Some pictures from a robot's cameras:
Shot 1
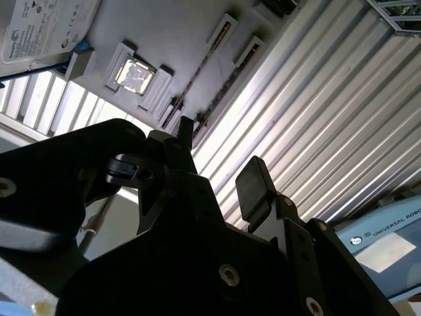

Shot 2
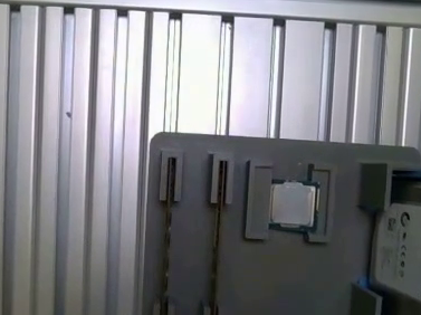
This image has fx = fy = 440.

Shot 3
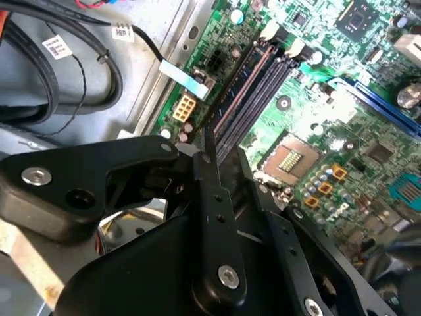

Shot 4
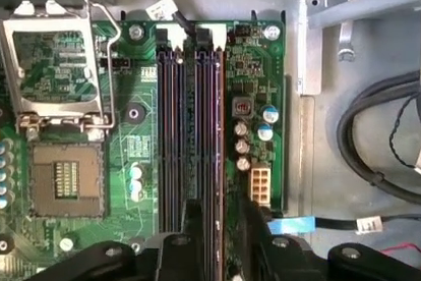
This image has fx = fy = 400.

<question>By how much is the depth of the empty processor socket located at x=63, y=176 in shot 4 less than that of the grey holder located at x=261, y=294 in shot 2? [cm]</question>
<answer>11.6 cm</answer>
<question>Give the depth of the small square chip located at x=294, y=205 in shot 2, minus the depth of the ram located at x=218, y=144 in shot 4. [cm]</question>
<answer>11.7 cm</answer>
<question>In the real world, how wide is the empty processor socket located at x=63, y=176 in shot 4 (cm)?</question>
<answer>Around 3.9 cm</answer>
